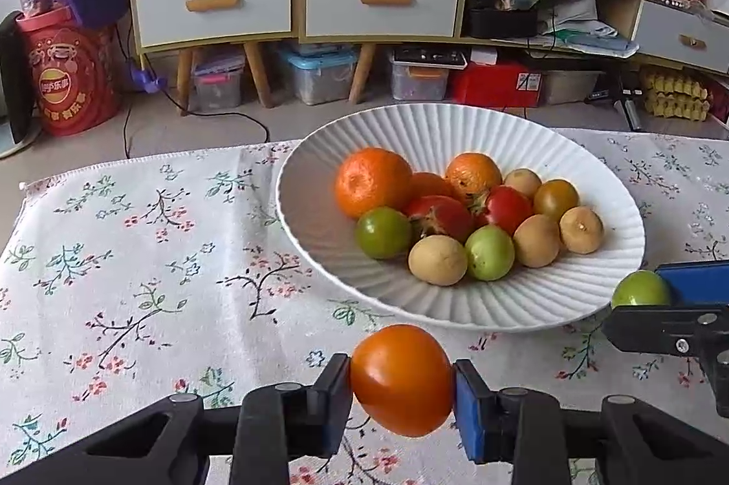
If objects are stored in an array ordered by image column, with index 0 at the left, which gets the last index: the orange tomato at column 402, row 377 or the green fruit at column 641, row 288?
the green fruit

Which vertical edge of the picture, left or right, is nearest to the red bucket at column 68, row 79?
left

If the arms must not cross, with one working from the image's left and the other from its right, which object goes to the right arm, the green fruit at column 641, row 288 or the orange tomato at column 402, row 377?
the green fruit

